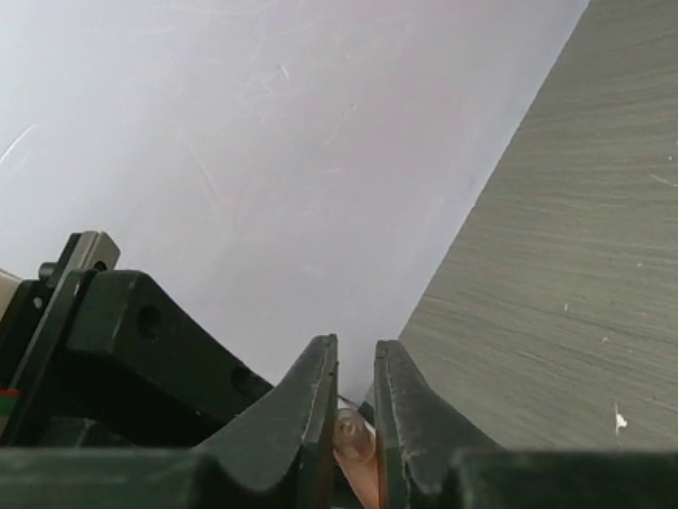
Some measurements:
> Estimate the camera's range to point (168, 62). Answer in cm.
I'd say 63.9 centimetres.
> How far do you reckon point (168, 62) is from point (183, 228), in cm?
About 17.1 centimetres apart.
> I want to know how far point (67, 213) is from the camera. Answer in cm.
61.4 centimetres from the camera.
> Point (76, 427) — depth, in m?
The camera is 0.136 metres from point (76, 427).
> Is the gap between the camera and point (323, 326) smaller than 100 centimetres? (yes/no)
Yes.
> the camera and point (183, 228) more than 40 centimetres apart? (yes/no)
Yes.
